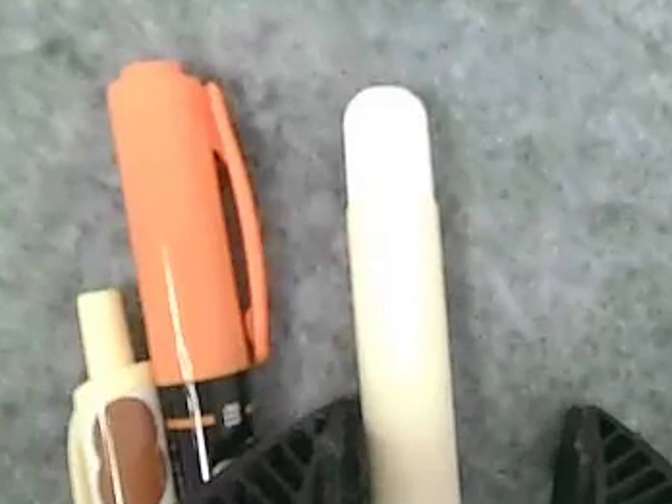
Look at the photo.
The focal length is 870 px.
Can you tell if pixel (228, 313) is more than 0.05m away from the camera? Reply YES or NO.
YES

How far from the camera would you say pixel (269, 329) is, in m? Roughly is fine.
0.12m

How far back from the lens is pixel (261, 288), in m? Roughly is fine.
0.12m

